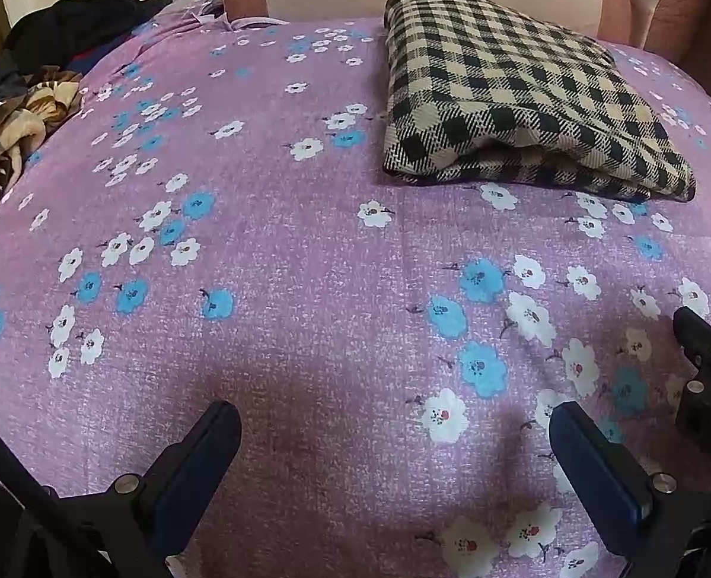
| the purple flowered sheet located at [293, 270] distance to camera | 18 cm |
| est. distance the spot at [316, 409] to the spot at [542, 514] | 10 cm |
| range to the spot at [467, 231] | 18 cm |
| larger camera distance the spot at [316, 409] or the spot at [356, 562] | the spot at [316, 409] |
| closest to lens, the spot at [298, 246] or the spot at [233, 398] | the spot at [233, 398] |
